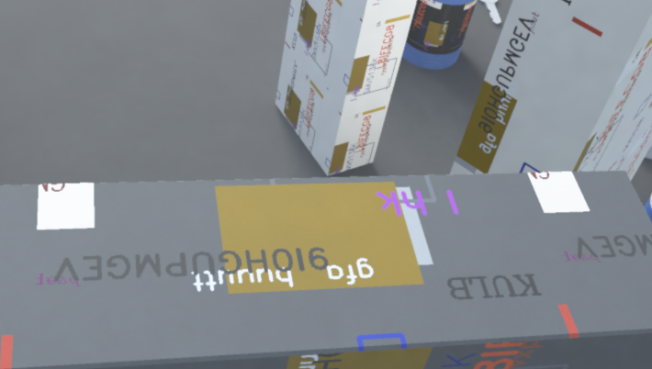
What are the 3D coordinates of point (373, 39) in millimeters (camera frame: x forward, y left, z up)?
(571, -28, 87)

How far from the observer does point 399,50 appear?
592mm

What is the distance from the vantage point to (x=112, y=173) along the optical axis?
623 millimetres

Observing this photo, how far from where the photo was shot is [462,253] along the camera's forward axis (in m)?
0.243

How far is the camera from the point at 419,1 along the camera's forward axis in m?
0.713

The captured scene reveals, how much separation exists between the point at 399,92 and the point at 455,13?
2.81 inches

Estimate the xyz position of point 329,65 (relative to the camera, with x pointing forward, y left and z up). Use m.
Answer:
(0.605, -0.002, 0.076)

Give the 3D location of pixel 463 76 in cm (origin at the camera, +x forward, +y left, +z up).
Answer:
(74.8, -10.8, 8.5)

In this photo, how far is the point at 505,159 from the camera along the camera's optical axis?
1.439 feet

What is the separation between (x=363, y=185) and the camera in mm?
253

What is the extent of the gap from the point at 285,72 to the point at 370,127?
77 mm

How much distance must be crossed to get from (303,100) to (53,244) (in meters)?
0.435

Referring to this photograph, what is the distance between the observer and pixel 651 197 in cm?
66.1

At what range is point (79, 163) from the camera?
0.624 m

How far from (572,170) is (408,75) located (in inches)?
13.13

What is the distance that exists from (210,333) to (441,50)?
1.807ft

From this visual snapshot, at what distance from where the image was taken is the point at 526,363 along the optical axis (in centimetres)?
23.6
